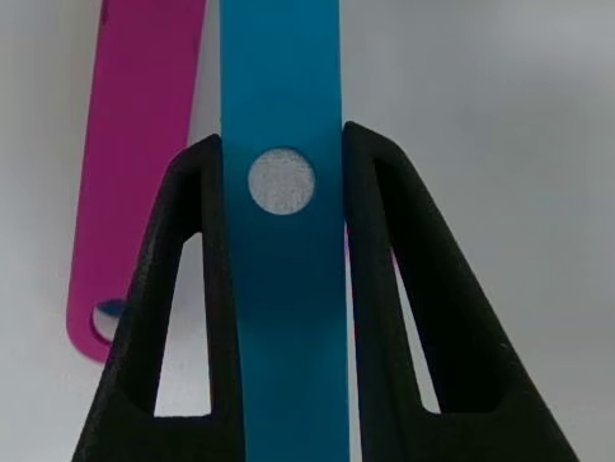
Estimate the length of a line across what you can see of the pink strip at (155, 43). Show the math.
Physical size ~ 2.0 cm
Endpoints: (97, 37), (201, 49)
Size in pixels = sqrt((201 - 97)**2 + (49 - 37)**2) = 105 px
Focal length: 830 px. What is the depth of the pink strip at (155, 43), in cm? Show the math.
Depth = focal length * physical size / size in pixels = 830 * 2.0 / 105 = 15.8 cm
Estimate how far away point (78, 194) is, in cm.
16.1
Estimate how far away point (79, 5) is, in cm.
16.8
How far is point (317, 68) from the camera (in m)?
0.127
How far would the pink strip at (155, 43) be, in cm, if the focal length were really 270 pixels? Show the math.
Depth = focal length * physical size / size in pixels = 270 * 2.0 / 105 = 5.1 cm
